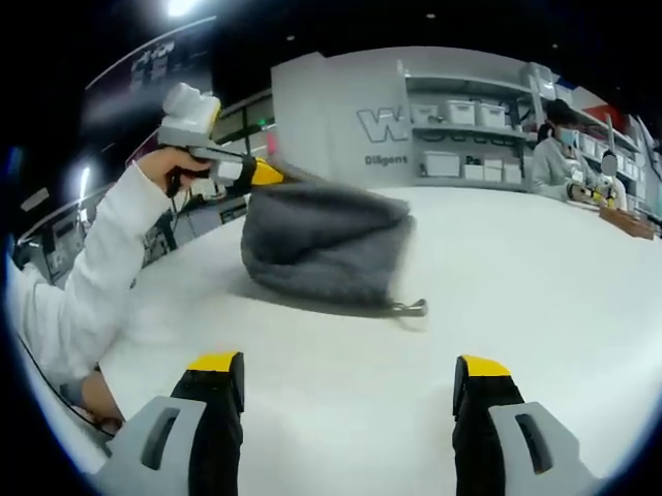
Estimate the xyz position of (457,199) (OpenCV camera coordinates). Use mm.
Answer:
(401, -202, 675)

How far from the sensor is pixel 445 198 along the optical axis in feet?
2.313

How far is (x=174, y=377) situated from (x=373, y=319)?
0.643 feet

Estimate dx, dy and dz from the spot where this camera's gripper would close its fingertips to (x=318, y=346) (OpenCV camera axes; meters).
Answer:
(-0.032, 0.018, 0.041)

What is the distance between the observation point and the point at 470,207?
0.564 metres

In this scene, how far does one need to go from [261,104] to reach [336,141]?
1.807 metres

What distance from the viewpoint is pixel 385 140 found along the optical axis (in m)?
2.398

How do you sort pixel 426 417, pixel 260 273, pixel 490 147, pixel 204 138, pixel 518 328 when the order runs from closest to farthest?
pixel 426 417
pixel 518 328
pixel 204 138
pixel 260 273
pixel 490 147

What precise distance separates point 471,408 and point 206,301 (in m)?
0.298

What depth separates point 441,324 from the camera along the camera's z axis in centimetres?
17.1

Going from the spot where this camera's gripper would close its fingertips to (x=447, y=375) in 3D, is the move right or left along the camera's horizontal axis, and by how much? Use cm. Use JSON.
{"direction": "right", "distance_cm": 6.1}

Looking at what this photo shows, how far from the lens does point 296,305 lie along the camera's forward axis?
8.90 inches

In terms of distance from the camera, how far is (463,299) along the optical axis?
197 mm

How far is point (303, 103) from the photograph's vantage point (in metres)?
2.249

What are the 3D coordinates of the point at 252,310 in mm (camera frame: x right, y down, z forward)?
(-100, 59, 222)

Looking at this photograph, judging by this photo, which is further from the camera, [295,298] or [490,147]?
[490,147]

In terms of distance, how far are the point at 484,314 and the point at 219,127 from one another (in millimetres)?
4709

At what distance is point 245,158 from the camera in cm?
23.8

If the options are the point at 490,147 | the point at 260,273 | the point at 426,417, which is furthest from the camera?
the point at 490,147

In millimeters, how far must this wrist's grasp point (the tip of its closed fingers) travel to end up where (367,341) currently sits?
43

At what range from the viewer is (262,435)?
0.306ft

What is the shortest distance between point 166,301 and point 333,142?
2.688 metres

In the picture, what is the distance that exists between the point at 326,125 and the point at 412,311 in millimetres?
2775

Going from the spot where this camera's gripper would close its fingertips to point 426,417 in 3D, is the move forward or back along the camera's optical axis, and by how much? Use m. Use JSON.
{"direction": "back", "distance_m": 0.031}

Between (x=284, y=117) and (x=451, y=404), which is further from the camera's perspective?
(x=284, y=117)

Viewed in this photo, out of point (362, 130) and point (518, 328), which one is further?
point (362, 130)

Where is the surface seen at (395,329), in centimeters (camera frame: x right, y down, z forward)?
(4.5, 6.2, 17.7)
